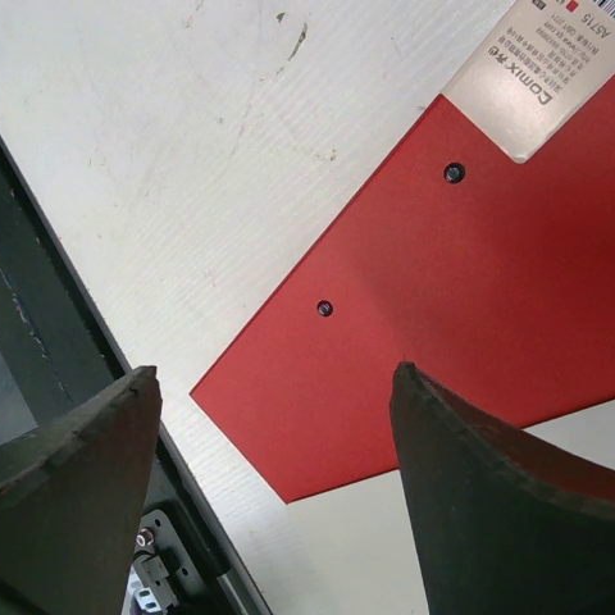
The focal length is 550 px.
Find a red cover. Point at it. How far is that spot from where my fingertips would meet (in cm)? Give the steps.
Where the fingertips would meet: at (274, 379), depth: about 14.9 cm
Red cover: at (578, 276), depth: about 20.2 cm
Forward = object depth - fingertip depth = 20.2 - 14.9 = 5.3 cm
Right of the fingertips: about 11.1 cm
Down from the fingertips: about -3.1 cm
Distance = sqrt(forward^2 + right^2 + down^2) = sqrt(5.3^2 + 11.1^2 + (-3.1)^2) = 12.7 cm
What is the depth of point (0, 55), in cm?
40.2
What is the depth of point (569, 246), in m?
0.201
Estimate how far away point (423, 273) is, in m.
0.235
